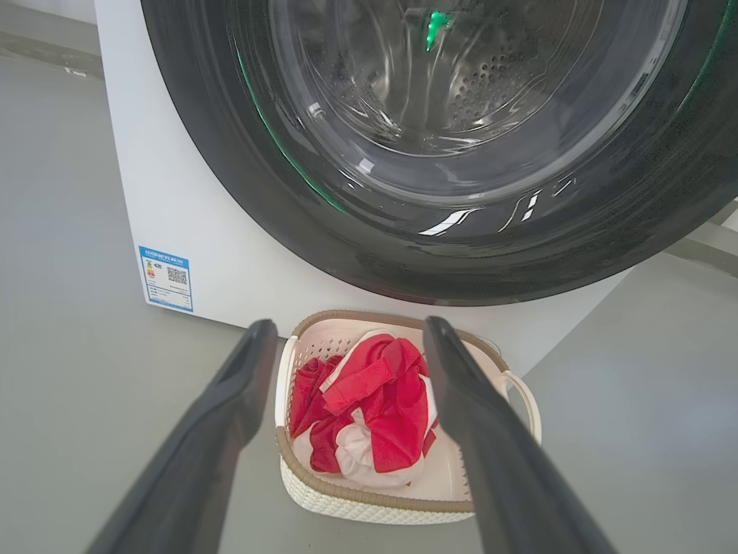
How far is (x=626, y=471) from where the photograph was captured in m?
0.578

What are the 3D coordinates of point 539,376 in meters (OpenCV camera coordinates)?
(0.300, 0.176, 0.674)

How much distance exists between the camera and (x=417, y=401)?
41.0 cm

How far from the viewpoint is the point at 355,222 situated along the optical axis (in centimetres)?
37.5

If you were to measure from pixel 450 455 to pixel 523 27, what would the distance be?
0.483m

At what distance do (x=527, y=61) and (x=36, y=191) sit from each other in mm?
842

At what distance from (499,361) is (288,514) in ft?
1.019

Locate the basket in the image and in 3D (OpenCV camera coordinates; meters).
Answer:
(380, 503), at (0.010, 0.197, 0.327)

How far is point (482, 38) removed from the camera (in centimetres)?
32.3

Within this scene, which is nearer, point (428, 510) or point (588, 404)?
point (428, 510)

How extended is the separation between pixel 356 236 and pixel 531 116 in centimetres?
20.0

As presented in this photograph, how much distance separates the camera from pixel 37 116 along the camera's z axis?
0.824m

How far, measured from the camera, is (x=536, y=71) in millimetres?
329

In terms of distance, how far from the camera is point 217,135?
1.056ft

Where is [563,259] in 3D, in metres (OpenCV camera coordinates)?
(0.189, -0.016, 0.370)

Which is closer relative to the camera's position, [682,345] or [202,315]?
[202,315]

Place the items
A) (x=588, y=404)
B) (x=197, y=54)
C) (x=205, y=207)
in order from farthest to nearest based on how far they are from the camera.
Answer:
(x=588, y=404) → (x=205, y=207) → (x=197, y=54)

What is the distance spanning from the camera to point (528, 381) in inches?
25.92
